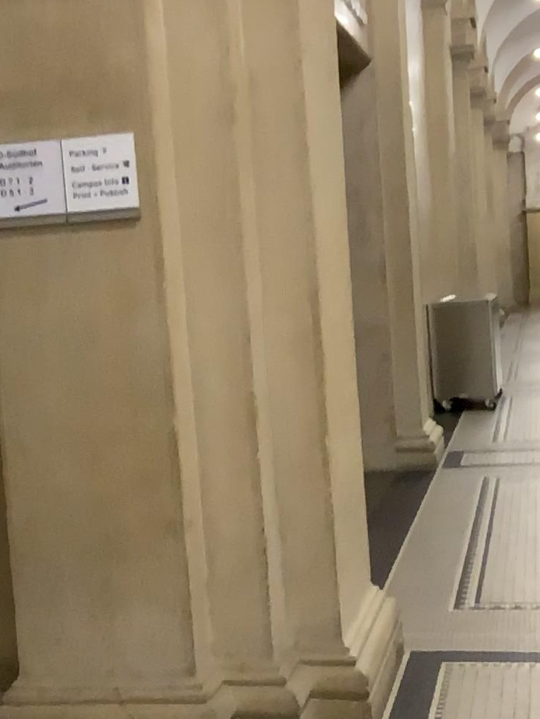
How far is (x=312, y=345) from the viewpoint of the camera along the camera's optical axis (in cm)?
360

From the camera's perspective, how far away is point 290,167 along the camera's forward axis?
3509mm

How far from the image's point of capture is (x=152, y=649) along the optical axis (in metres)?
3.42

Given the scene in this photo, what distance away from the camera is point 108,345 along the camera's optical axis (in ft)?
10.9

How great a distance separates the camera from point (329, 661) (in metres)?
3.64

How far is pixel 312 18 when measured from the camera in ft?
11.5

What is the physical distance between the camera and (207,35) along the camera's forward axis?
336cm

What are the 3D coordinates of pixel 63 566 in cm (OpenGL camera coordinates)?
(-59, -60, -340)

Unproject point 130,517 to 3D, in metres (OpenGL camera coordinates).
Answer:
(-0.40, -0.45, -3.37)

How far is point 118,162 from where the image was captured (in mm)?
3265

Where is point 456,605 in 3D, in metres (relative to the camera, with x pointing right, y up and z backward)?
(0.74, -0.98, -4.72)

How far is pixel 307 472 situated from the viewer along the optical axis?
144 inches
